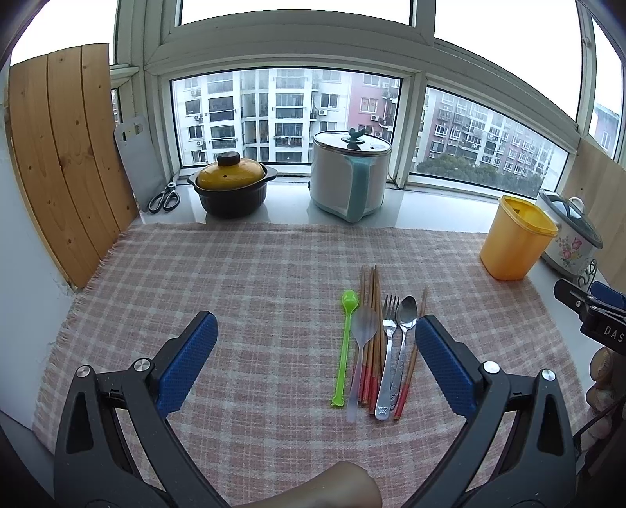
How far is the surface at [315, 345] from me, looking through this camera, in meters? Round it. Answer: Roughly 0.29 meters.
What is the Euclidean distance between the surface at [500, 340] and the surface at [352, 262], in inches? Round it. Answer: About 11 inches, straight-line.
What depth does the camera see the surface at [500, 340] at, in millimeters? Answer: Roughly 277 millimeters.
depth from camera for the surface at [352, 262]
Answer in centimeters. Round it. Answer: About 40 centimeters from the camera.
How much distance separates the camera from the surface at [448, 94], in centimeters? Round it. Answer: Roughly 51 centimeters from the viewpoint.
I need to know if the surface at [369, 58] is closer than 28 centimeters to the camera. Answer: no
